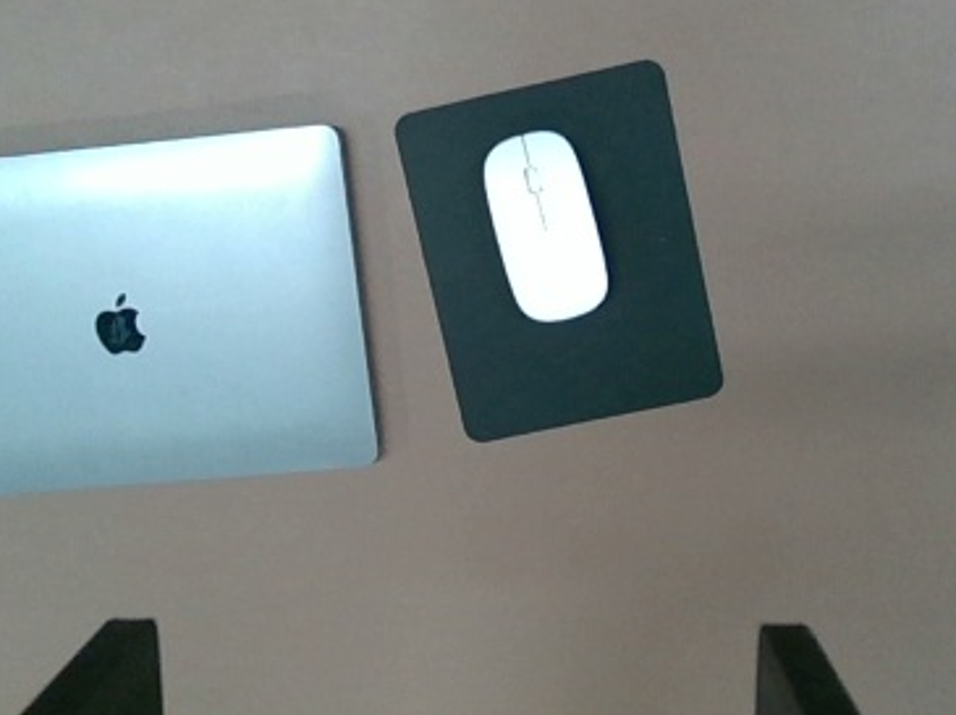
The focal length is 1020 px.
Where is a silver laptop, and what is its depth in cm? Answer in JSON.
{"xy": [108, 315], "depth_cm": 62.6}
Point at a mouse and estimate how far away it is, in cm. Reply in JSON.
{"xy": [533, 176], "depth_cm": 59.2}
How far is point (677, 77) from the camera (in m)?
0.60
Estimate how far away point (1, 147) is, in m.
0.62
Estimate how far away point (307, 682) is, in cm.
67.3
